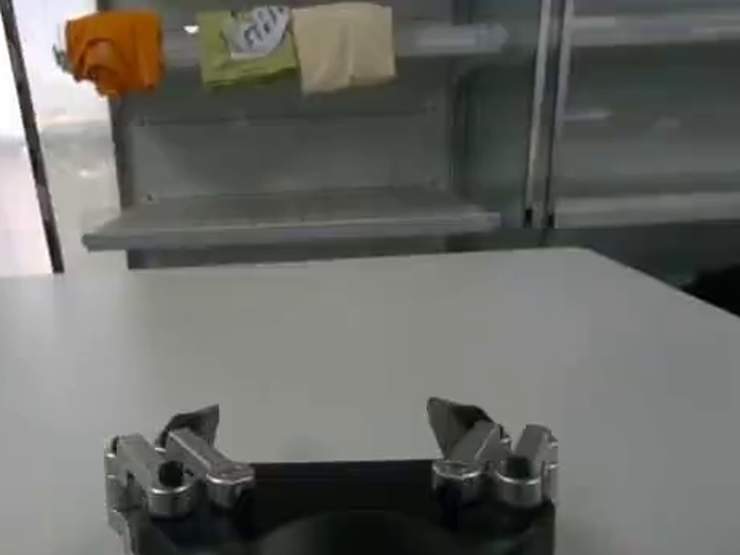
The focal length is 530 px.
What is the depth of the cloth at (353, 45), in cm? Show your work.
Real span ≈ 18.4 cm
Edge pixels: (298, 51), (392, 41)
Span in pixels = √((392 − 298)² + (51 − 41)²) = 95 px
Distance = focal length × real span / span in pixels = 530 × 18.4 / 95 = 102.7 cm
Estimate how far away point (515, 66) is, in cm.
103.2
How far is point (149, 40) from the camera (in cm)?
102.1
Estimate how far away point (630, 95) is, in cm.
140.0
